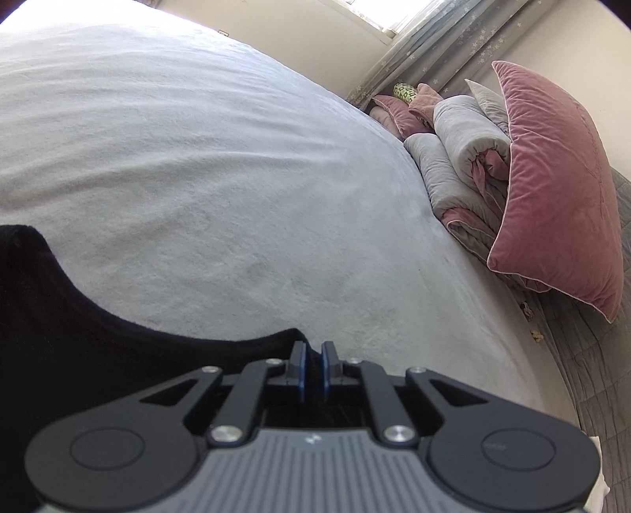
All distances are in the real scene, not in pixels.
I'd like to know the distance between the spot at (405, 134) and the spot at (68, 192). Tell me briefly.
1396 millimetres or so.

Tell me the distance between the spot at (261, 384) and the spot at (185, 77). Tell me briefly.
Roughly 451 millimetres.

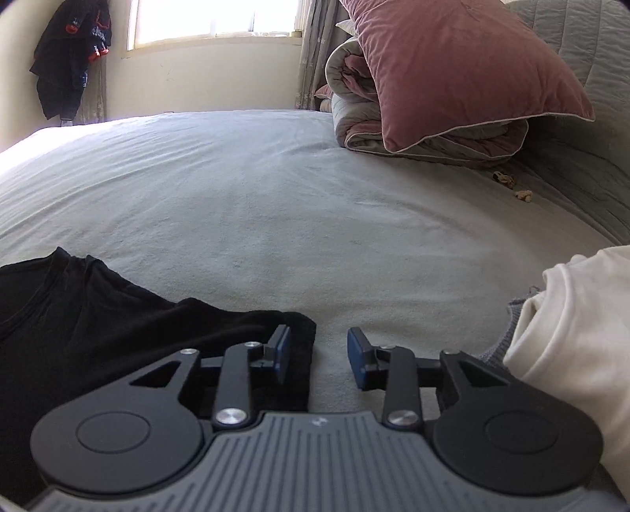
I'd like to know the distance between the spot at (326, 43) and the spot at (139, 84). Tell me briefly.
1438 millimetres or so.

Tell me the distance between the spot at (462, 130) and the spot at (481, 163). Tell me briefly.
Roughly 90 millimetres.

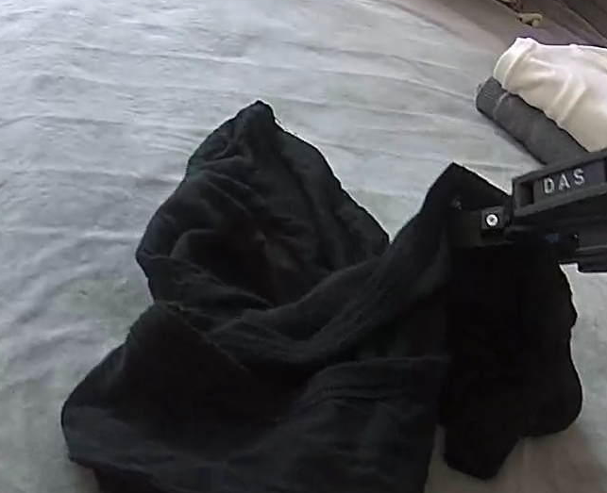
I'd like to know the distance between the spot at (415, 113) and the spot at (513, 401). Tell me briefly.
338 millimetres or so.

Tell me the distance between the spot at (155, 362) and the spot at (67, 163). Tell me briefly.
Roughly 177 millimetres.

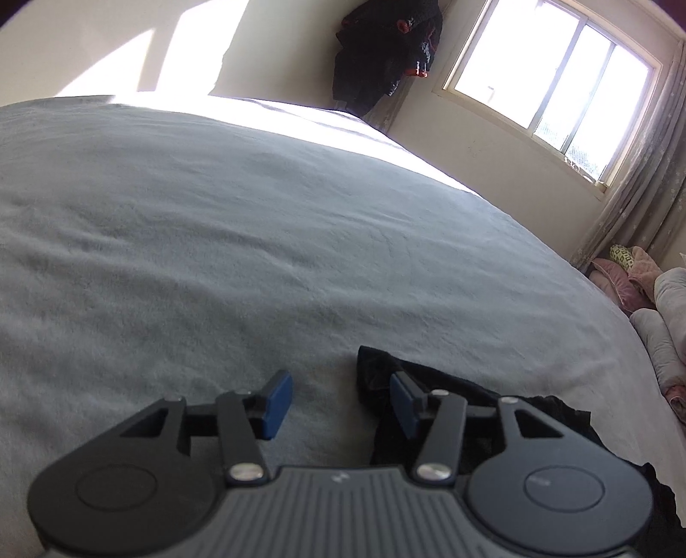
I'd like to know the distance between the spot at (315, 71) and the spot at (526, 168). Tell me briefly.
1509 millimetres or so.

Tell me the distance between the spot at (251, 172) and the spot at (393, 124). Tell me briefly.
Roughly 2115 millimetres.

